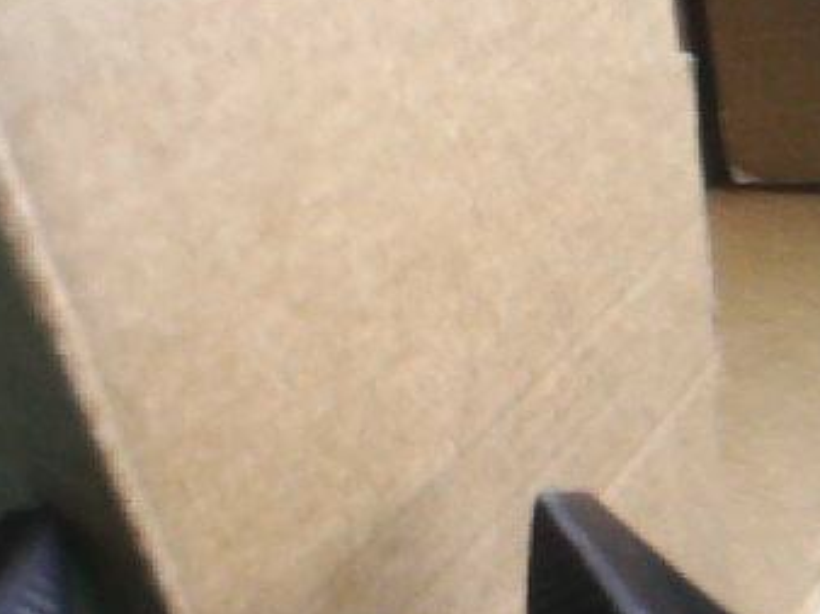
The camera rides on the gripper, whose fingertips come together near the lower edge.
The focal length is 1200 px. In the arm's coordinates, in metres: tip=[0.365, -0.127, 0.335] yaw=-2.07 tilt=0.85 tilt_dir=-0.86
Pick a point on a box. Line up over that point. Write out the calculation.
Box: pixel (323, 236)
Going straight down, the gripper lands at: (294, 592)
Error right in the picture ≈ -0.003 m
Error up in the picture ≈ 0.033 m
Picture right, in the arm's axes = (cos(yaw), sin(yaw)) = (cos(-2.07), sin(-2.07)) = (-0.479, -0.878)
Picture up, in the arm's axes = (-sin(yaw), cos(yaw)) = (0.878, -0.479)
Move = error right * picture right + error up * picture up = -0.003 * (-0.479, -0.878) + 0.033 * (0.878, -0.479) = (0.030, -0.013) m
Goal = tip + move = (0.365, -0.127) + (0.030, -0.013) = (0.395, -0.140) m
Distance to move = sqrt(0.030^2 + (-0.013)^2) = 0.033 m
Already lined up (within 0.02 m)? 0.033 >= 0.02, so no
